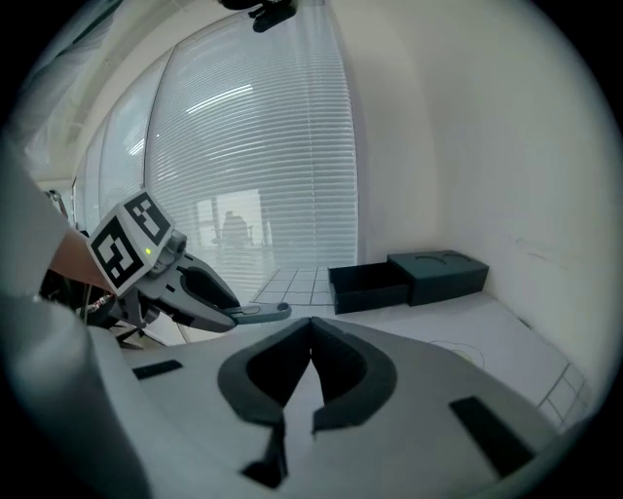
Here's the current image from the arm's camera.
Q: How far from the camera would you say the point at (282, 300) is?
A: 33.0 centimetres
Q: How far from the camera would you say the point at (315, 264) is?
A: 55.4 centimetres
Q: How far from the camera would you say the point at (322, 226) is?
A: 51.8 centimetres
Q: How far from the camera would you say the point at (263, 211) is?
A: 51.8 centimetres
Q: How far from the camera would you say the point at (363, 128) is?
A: 39.1 centimetres
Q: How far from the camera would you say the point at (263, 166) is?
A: 47.9 centimetres
